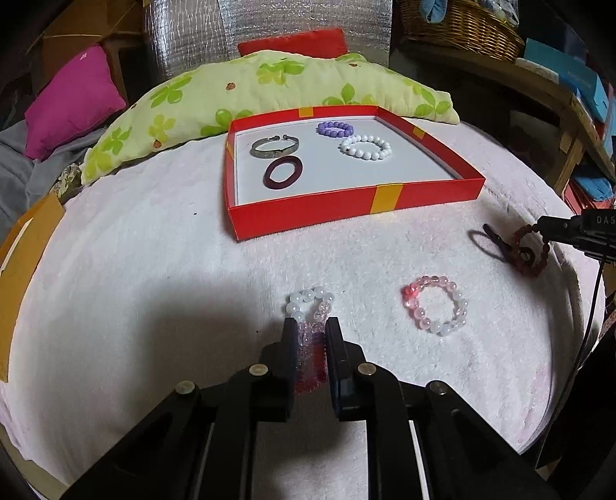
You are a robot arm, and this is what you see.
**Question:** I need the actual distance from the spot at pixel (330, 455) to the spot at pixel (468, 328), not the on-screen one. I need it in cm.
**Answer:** 11.8 centimetres.

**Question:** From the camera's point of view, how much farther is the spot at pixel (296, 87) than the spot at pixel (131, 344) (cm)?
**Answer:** 22.3 centimetres.

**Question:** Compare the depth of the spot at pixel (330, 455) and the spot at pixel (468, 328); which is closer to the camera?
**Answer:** The spot at pixel (330, 455).

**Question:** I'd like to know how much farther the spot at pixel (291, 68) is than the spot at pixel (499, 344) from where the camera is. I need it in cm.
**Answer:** 23.2 centimetres.

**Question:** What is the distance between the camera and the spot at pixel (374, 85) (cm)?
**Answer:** 36.3 centimetres.

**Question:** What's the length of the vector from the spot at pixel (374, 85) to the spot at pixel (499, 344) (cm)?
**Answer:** 48.7 centimetres.

